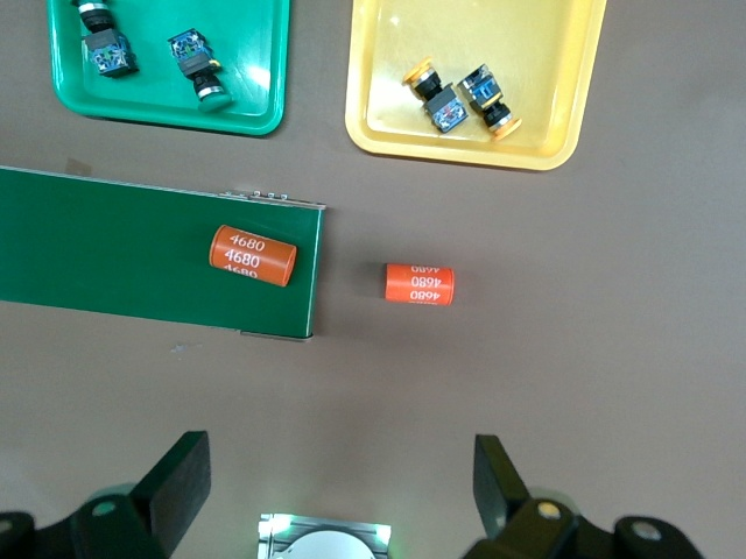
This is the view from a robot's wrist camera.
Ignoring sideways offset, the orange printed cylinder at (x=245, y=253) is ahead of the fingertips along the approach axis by 32.9 cm.
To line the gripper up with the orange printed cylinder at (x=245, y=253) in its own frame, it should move 12.6 cm left and 5.3 cm up.
